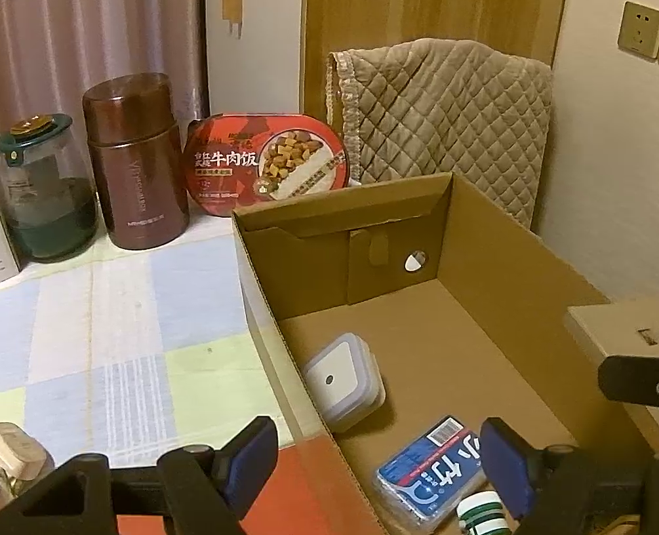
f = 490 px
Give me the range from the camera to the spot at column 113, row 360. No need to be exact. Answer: 17 in.
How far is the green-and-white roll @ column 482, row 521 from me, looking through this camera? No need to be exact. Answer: 10 in.
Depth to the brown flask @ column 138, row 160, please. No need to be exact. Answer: 20 in.
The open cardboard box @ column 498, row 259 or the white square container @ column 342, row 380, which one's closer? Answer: The white square container.
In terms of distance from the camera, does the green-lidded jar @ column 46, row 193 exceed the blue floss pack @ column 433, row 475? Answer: Yes.
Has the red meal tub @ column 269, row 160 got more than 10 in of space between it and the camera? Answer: Yes.
